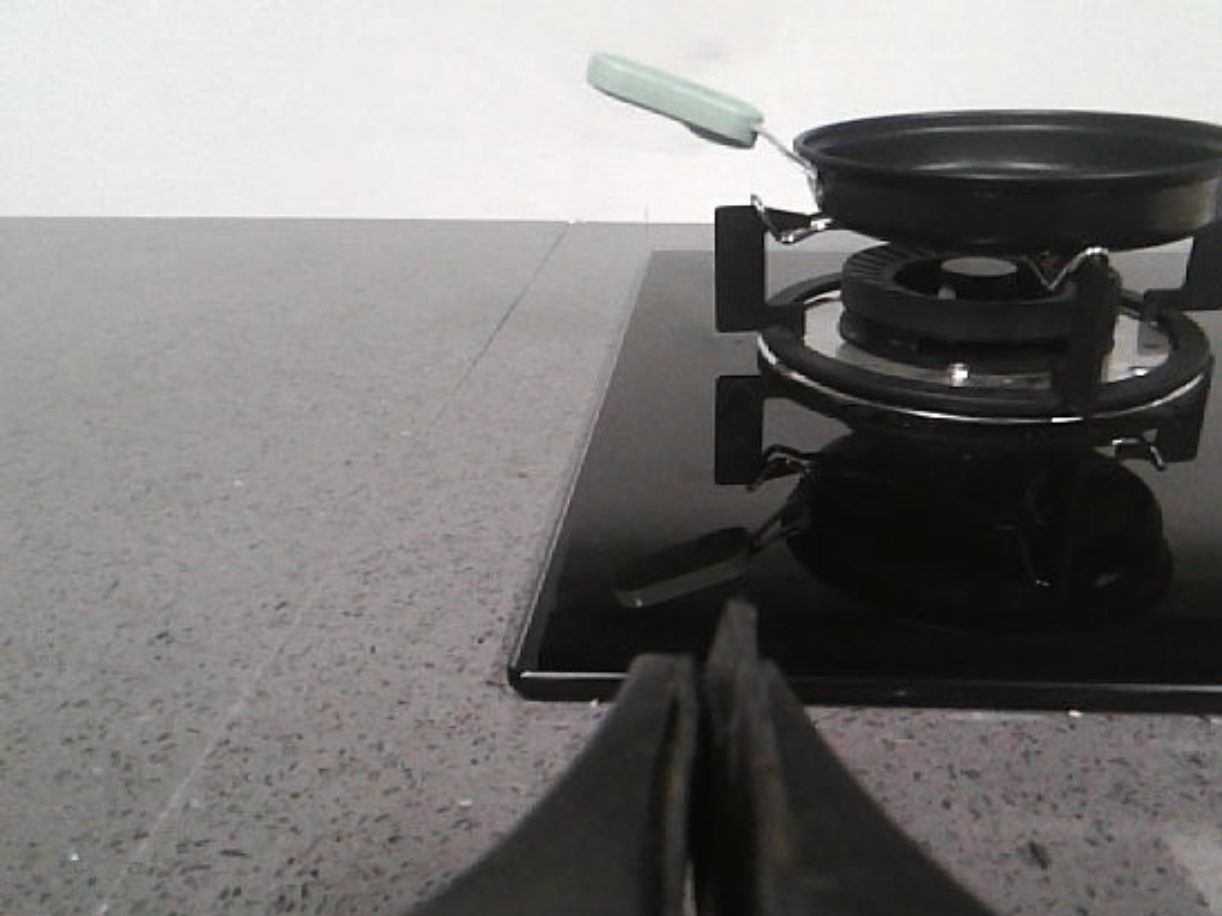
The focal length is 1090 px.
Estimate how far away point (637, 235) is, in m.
0.673
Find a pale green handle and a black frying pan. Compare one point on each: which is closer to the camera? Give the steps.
Pale green handle: at (722, 117), depth ≈ 38.3 cm
Black frying pan: at (950, 179), depth ≈ 34.7 cm
Compare the depths: 34.7 < 38.3
Closer: black frying pan
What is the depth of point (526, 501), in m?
0.342
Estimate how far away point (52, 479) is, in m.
0.356
